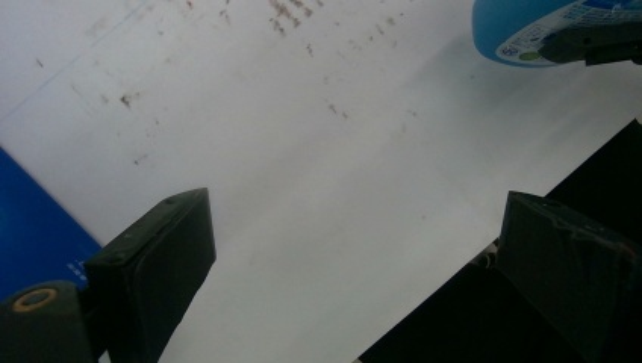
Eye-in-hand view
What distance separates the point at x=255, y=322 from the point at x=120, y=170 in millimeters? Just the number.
148
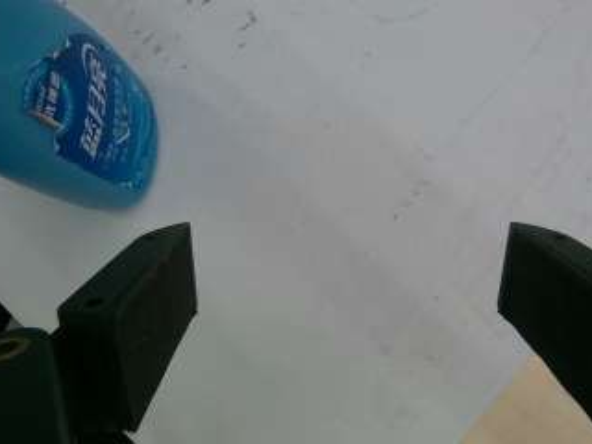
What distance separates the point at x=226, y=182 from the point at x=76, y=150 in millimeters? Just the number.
95
